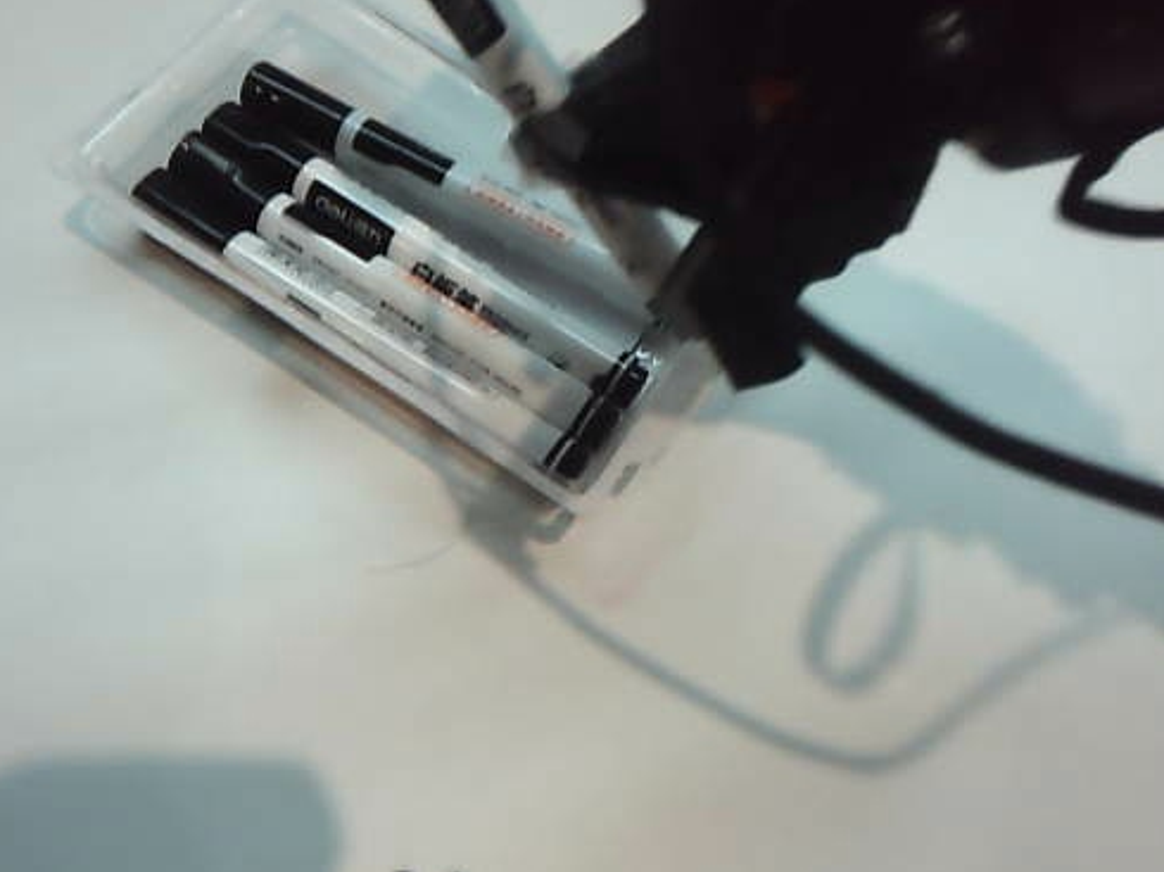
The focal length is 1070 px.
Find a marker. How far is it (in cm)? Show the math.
Position in the image: (279, 98)
Opposite edges: (245, 82), (606, 269)
Apparent span = √((606 − 245)² + (269 − 82)²) = 407 px
Real span ≈ 11.1 cm
Distance = focal length × real span / apparent span = 1070 × 11.1 / 407 = 29.2 cm
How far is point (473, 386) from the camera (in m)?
0.279
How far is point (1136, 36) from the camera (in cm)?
14.0
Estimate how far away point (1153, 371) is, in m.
0.334
